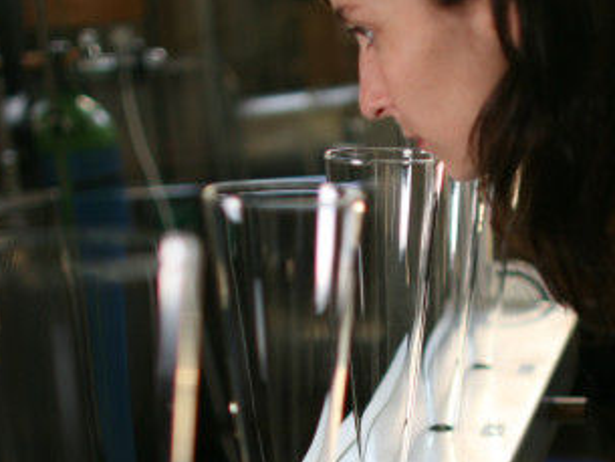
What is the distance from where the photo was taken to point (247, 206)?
0.59 m

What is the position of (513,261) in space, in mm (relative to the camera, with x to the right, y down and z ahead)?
(308, 45, 1634)

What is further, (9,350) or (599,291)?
(599,291)

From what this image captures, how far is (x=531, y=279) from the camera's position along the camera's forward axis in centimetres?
164

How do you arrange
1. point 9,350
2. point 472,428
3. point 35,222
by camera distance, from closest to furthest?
point 9,350 → point 472,428 → point 35,222

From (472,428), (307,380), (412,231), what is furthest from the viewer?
(472,428)

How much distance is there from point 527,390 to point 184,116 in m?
2.83

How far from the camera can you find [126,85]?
12.0 feet

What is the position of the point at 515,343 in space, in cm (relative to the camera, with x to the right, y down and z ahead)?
(27, 15, 143)

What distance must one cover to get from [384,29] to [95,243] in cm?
35

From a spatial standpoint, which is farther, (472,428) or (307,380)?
(472,428)

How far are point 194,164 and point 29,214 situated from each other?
115 cm

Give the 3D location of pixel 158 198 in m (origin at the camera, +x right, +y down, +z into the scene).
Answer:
(-0.46, -0.09, 3.54)

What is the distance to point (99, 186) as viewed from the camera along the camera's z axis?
3108mm

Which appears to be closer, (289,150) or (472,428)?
(472,428)

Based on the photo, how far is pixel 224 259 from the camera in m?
0.62

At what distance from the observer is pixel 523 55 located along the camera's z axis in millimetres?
720

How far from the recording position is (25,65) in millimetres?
3252

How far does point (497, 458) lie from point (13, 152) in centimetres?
235

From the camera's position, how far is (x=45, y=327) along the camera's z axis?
1.44 feet

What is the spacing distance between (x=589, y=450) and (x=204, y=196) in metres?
2.42

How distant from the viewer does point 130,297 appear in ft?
1.56

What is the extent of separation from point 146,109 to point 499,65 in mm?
3106
